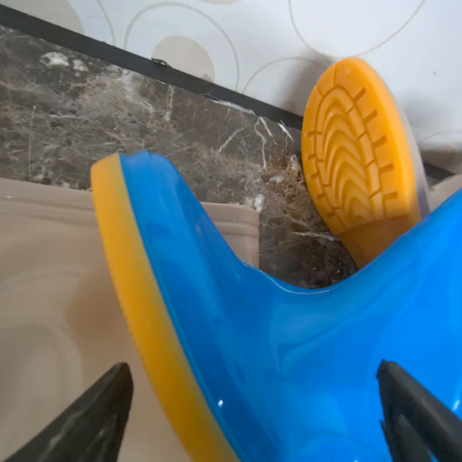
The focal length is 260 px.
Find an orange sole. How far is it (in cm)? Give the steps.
Location: (355, 149)
Endpoints: (305, 176), (410, 146)
Apparent size = sqrt((410 - 305)^2 + (176 - 146)^2) = 109 px
True size: about 8.5 cm
Distance = focal length * true size / apparent size = 260 * 8.5 / 109 = 20.3 cm
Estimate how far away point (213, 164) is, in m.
0.21
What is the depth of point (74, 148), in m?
0.18
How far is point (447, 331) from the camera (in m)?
0.14
